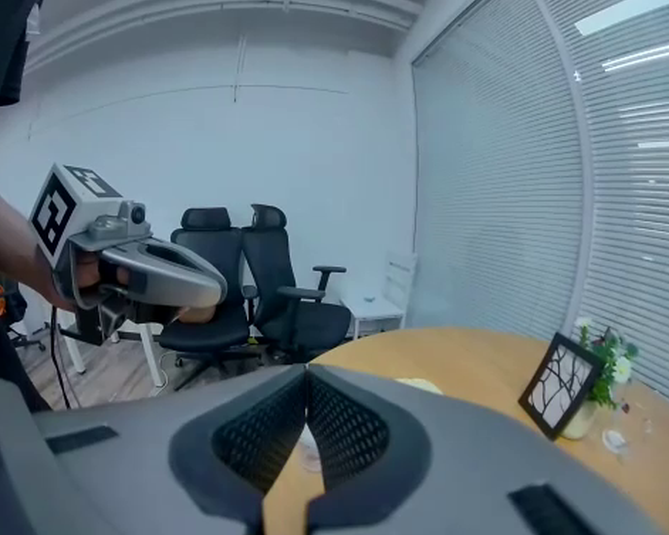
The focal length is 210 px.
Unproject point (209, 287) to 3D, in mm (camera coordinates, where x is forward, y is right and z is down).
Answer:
(153, -99, 16)

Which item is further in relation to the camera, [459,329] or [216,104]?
[216,104]

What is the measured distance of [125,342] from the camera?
1.35m

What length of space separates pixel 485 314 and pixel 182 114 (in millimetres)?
2404

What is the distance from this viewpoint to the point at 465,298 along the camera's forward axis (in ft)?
3.58

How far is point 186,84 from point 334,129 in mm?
1292

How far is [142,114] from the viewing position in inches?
43.66

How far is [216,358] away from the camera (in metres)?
1.22

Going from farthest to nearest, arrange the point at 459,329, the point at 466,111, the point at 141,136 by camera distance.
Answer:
the point at 141,136
the point at 466,111
the point at 459,329

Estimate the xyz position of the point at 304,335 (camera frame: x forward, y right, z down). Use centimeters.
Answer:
(114.3, -16.0, 37.6)

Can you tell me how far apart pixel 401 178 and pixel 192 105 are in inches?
69.76

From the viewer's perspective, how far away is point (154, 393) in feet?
3.17

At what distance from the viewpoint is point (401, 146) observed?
1.59m

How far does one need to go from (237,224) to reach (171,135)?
925 millimetres

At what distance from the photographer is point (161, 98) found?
1.13 metres

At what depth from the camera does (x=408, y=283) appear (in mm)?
1566

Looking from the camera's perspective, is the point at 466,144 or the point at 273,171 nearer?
the point at 466,144

